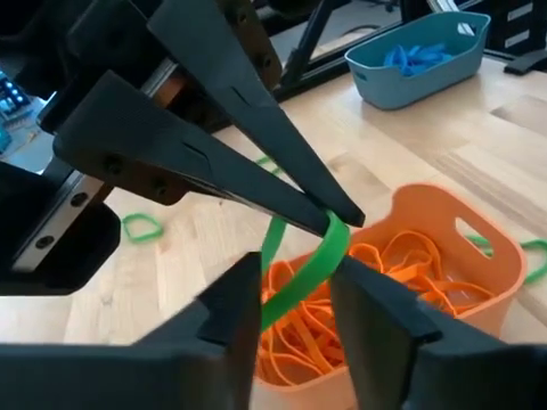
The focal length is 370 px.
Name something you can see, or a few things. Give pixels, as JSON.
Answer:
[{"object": "green rubber band", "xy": [299, 277]}]

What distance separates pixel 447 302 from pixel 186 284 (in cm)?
21.5

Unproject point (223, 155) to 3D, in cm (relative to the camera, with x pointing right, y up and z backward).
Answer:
(-1.4, 1.4, -10.5)

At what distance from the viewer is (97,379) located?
34 millimetres

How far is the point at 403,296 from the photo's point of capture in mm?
75

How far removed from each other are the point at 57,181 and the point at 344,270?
104 millimetres

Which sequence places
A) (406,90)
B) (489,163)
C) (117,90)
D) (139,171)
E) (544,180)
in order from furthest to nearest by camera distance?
1. (406,90)
2. (489,163)
3. (544,180)
4. (139,171)
5. (117,90)

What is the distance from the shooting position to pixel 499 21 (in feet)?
1.97

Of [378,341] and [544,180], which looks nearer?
[378,341]

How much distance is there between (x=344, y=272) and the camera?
0.295 feet

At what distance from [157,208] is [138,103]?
361 millimetres

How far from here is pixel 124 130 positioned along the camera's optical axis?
0.10 meters

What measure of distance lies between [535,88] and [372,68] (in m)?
0.17

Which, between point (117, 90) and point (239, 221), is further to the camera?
point (239, 221)

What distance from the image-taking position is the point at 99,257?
15.5 centimetres

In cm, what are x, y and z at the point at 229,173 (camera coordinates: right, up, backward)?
(-1.2, 0.9, -10.4)

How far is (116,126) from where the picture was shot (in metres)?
0.10

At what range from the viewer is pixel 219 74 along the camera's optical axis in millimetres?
106
